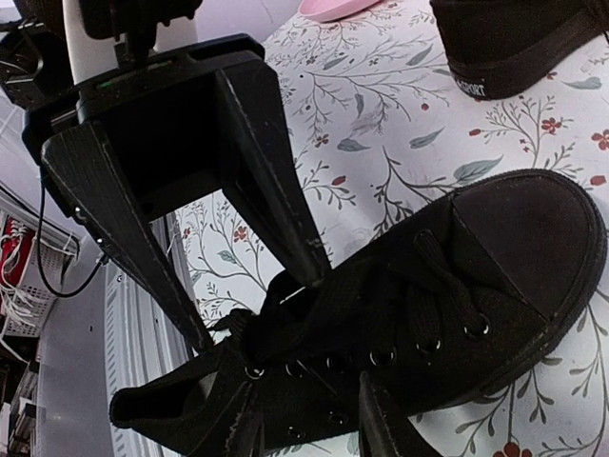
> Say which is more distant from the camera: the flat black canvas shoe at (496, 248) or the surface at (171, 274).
The flat black canvas shoe at (496, 248)
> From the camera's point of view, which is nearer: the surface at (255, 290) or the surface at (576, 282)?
The surface at (576, 282)
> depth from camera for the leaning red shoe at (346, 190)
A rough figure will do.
Not visible
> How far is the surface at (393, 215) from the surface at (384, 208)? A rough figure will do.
9 millimetres
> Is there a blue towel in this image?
No
